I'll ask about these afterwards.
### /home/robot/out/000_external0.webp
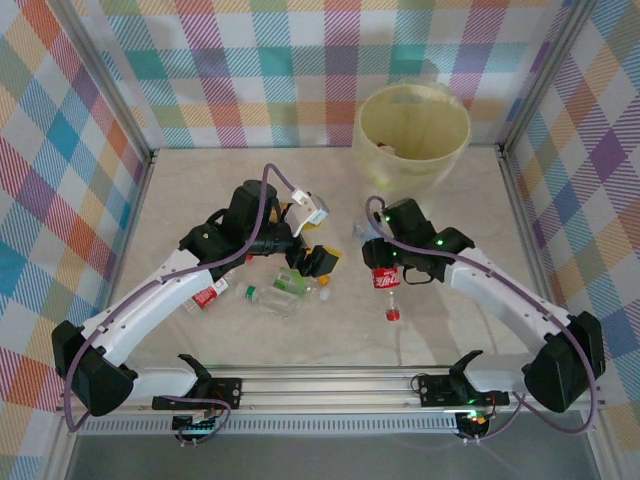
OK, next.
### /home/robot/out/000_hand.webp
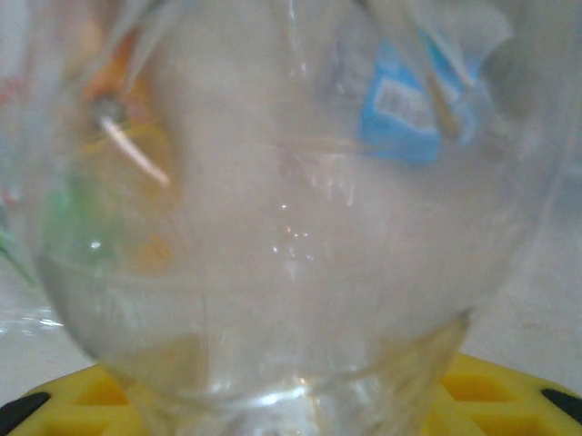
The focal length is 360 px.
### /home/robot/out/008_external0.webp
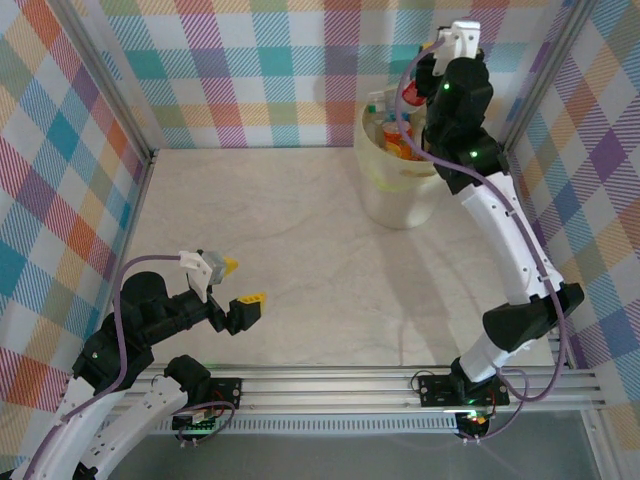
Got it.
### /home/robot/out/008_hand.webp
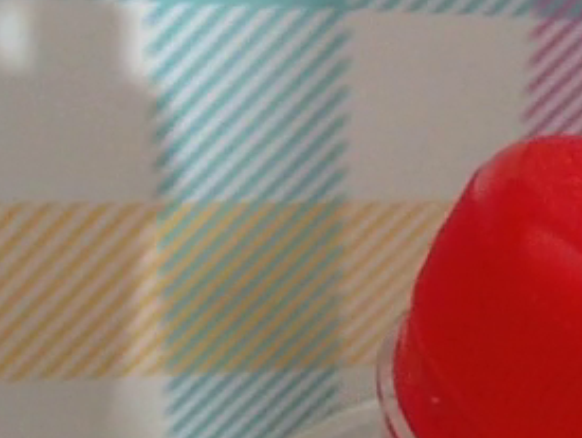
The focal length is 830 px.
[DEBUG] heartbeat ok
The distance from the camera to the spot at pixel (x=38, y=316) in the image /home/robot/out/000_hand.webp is 28.6 centimeters.
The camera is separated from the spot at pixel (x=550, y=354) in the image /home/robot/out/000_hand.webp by 21.6 centimeters.
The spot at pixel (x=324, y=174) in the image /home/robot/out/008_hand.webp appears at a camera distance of 39.7 centimeters.
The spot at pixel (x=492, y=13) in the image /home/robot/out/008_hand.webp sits 38.4 centimeters from the camera.
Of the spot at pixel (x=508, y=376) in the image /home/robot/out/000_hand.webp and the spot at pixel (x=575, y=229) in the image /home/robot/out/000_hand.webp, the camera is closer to the spot at pixel (x=508, y=376) in the image /home/robot/out/000_hand.webp.
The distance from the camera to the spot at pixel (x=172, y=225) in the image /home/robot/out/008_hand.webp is 39.7 centimeters.
